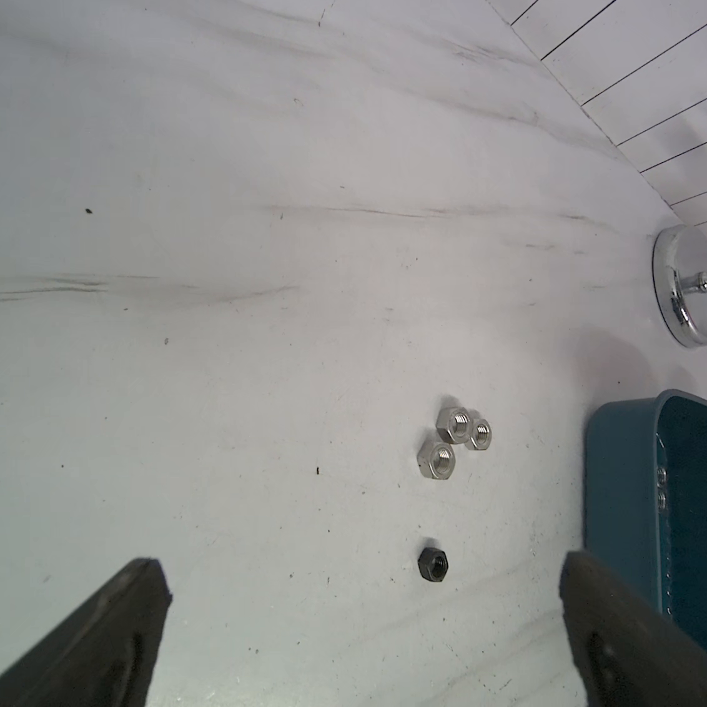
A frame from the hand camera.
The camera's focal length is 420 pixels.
[request] How far from the tips of my gripper is the small silver nut at (436, 458)?
(A) 22 centimetres
(B) 4 centimetres
(C) 12 centimetres
(D) 7 centimetres
[reply] (A)
[request] How far from the tips of my gripper is the black nut at (431, 562)?
(A) 12 centimetres
(B) 21 centimetres
[reply] (B)
